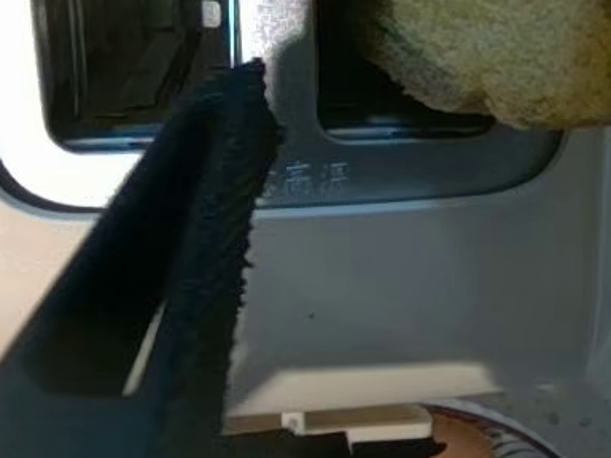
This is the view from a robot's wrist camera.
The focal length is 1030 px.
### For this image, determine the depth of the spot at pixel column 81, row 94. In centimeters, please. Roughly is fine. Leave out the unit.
17

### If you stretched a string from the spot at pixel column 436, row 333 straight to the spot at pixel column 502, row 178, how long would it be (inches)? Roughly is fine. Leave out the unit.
1

